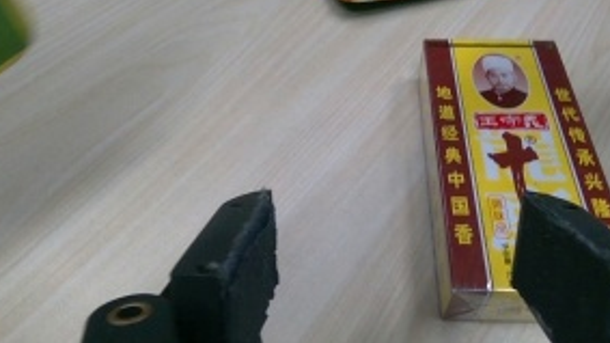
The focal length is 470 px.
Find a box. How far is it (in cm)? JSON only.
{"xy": [505, 136], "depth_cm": 17.2}
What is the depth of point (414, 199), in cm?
18.4
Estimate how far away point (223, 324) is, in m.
0.069
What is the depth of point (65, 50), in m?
0.235
